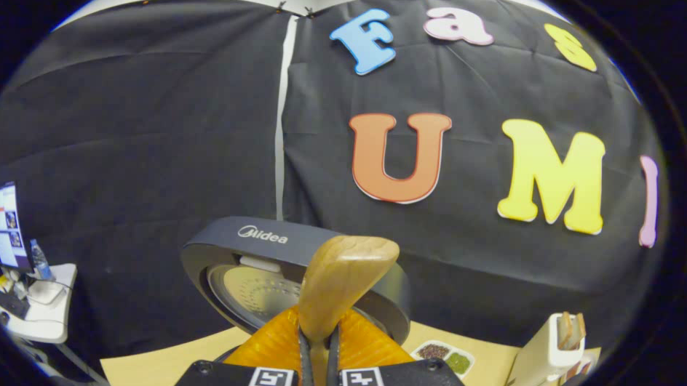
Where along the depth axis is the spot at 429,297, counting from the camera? 598 mm
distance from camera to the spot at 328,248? 88 mm
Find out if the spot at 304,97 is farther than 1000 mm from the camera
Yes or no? no
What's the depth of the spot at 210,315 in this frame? 790 mm
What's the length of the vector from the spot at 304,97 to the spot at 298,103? 38 mm
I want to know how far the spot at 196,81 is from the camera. 678 mm
